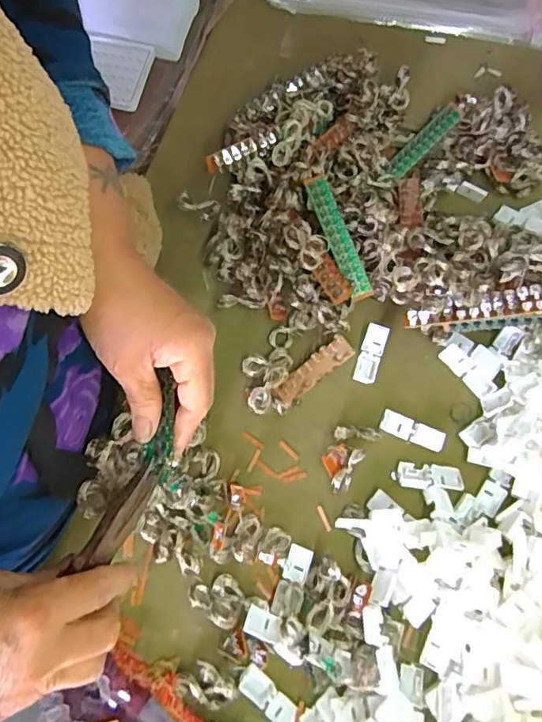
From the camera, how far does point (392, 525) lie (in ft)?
1.595

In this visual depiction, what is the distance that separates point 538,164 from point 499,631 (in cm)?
42.0

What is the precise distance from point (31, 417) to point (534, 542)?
1.301 ft

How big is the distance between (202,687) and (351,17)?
0.700 metres

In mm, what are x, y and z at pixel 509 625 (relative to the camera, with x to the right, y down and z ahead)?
(177, 191, 461)

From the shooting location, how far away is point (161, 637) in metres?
0.485

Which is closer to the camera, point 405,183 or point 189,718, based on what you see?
point 189,718

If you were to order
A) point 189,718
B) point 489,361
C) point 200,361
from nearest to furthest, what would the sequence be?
point 200,361 < point 189,718 < point 489,361

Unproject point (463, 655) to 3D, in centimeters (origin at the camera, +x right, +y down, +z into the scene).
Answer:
(14.4, 21.8, 47.0)

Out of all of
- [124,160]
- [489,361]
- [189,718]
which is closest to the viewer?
[124,160]

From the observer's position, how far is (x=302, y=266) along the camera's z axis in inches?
19.74

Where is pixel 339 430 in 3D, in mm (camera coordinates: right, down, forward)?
(58, 55, 501)

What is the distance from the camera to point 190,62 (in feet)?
2.003

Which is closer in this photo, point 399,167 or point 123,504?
point 123,504

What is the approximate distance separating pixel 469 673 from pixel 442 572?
70mm

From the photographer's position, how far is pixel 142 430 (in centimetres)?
34.5

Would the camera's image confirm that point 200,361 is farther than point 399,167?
No

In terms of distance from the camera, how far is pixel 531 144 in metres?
0.546

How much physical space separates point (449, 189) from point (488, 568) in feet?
1.139

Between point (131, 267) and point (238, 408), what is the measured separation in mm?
230

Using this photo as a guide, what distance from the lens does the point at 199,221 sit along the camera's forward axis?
0.548 m

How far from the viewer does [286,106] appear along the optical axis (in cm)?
52.4

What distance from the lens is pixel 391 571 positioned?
1.583 ft
